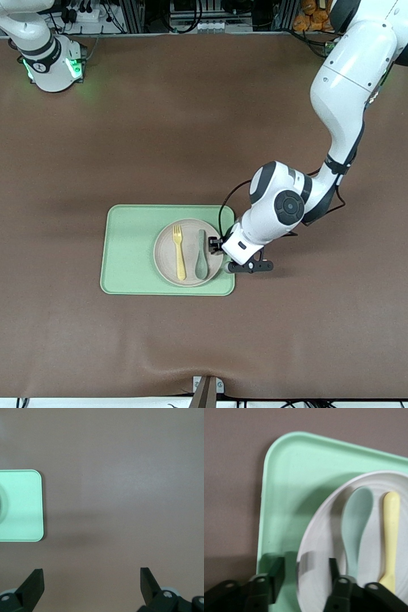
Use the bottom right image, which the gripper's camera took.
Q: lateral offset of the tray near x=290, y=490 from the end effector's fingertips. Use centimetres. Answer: Left by 1.4 centimetres
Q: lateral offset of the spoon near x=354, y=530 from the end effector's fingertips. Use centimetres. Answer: Right by 4.7 centimetres
